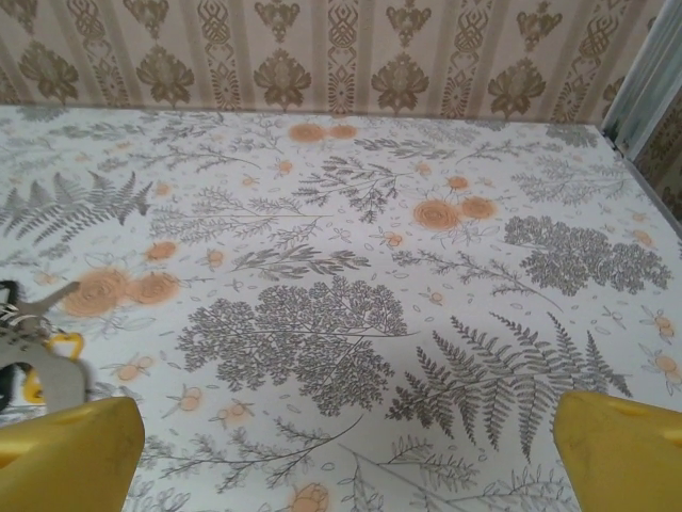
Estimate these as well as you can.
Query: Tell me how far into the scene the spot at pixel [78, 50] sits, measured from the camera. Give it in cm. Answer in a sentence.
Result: The spot at pixel [78, 50] is at a depth of 47.9 cm.
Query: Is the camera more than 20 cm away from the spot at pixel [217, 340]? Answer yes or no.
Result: Yes.
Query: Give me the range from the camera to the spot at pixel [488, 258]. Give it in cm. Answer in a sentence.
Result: From the viewpoint of this photo, the spot at pixel [488, 258] is 34.0 cm away.
